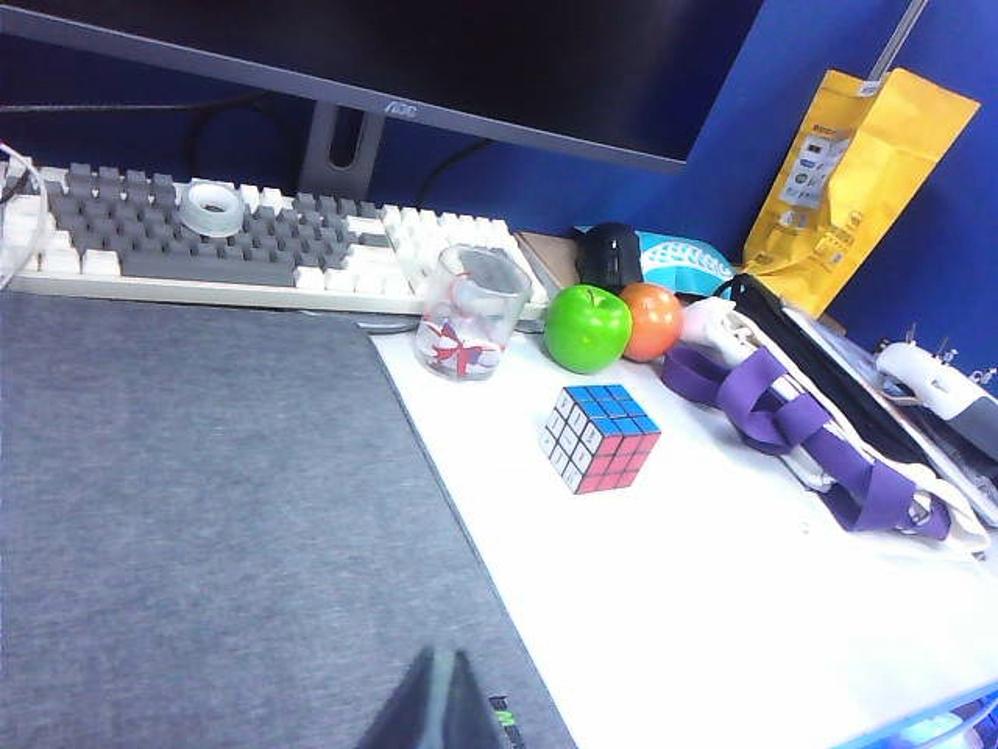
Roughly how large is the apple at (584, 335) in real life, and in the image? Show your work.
Real size ≈ 7.9 cm
Edge pixels: (573, 371), (600, 289)
Apparent size = √((600 − 573)² + (371 − 289)²) = 86 px
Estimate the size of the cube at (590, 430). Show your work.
Real size ≈ 8.7 cm
Edge pixels: (559, 395), (634, 480)
Apparent size = √((634 − 559)² + (480 − 395)²) = 113 px
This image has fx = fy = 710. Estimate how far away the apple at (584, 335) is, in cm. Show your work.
Depth = focal length × real size ÷ apparent size = 710 × 7.9 ÷ 86 = 65.2 cm
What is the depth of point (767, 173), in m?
0.937
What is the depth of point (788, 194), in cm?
90.6
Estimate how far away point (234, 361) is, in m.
0.471
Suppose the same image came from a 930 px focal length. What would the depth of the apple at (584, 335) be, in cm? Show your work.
Depth = focal length × real size ÷ apparent size = 930 × 7.9 ÷ 86 = 85.4 cm
